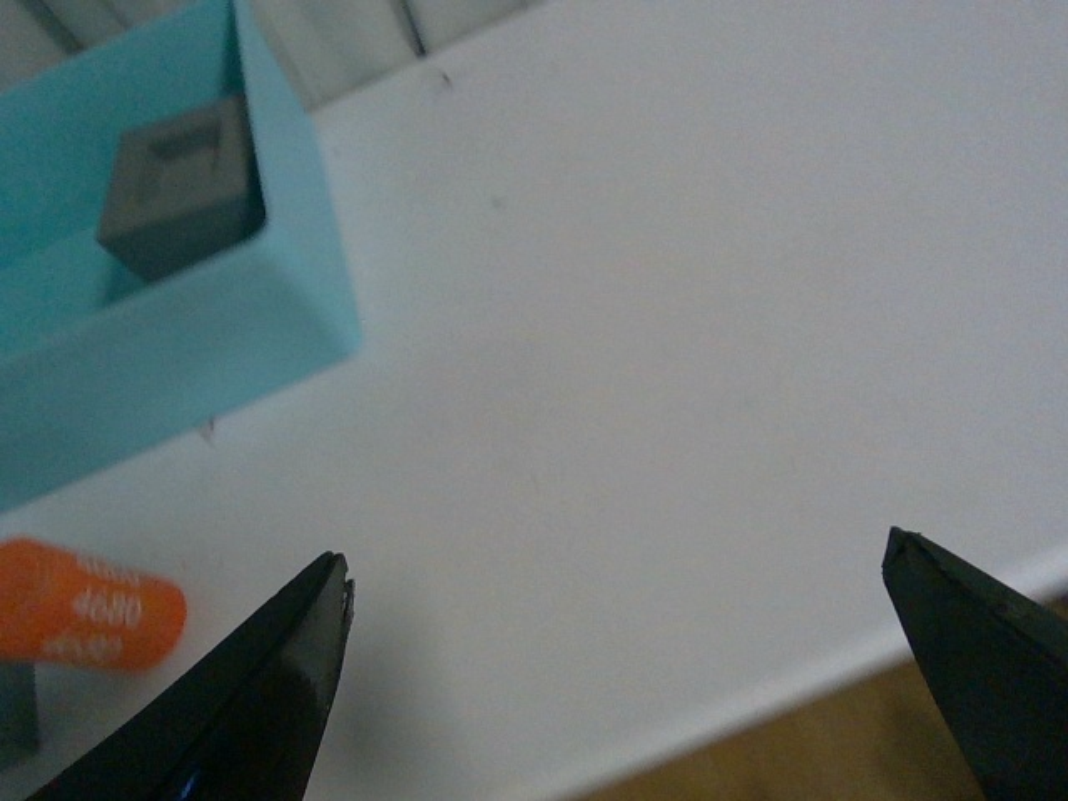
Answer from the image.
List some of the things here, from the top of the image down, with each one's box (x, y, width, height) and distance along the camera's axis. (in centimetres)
dark gray block: [97, 95, 167, 185]; 35.9 cm
orange cylindrical battery: [0, 537, 185, 134]; 26.9 cm

